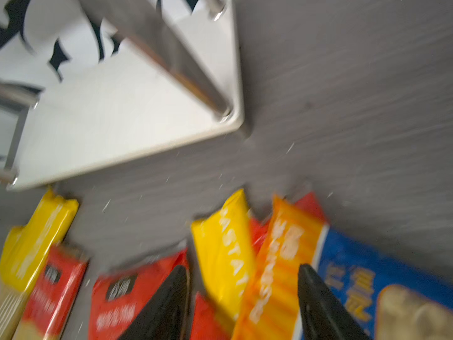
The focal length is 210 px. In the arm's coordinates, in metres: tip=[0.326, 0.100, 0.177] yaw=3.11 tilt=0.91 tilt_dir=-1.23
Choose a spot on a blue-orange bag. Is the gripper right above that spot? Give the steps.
Blue-orange bag: at (281, 273)
Where the gripper would land: (307, 254)
Error right in the picture ~ -0.015 m
Error up in the picture ~ -0.011 m
Picture right, in the arm's axes = (cos(yaw), sin(yaw)) = (cos(3.11), sin(3.11)) = (-1.000, 0.032)
Picture up, in the arm's axes = (-sin(yaw), cos(yaw)) = (-0.032, -1.000)
Move = error right * picture right + error up * picture up = -0.015 * (-1.000, 0.032) + (-0.011) * (-0.032, -1.000) = (0.015, 0.011) m
Goal = tip + move = (0.326, 0.100) + (0.015, 0.011) = (0.341, 0.111) m
Length of the move = sqrt(0.015**2 + 0.011**2) = 0.019 m
Lined up (within 0.02 m)? 0.019 < 0.02, so yes
